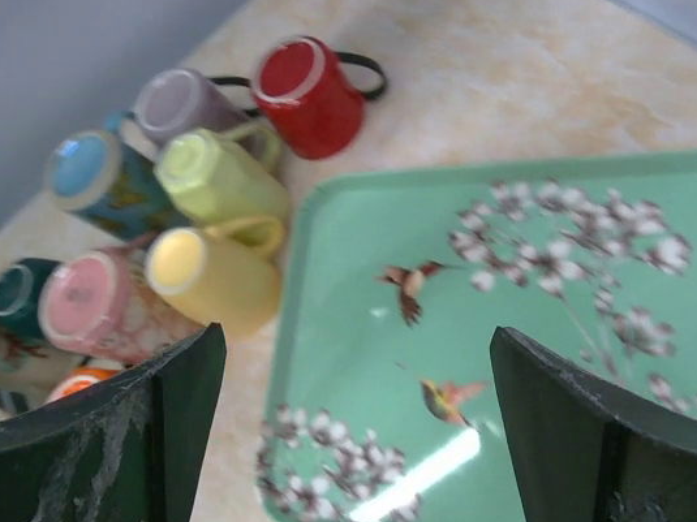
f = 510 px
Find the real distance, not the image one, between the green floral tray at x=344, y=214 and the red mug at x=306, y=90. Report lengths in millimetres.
Around 115 millimeters
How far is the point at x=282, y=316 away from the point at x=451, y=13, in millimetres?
Around 353 millimeters
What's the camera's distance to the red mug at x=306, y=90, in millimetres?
Around 442 millimeters
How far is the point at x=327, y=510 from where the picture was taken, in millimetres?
Around 396 millimeters
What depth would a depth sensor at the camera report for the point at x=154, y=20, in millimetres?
Around 653 millimeters
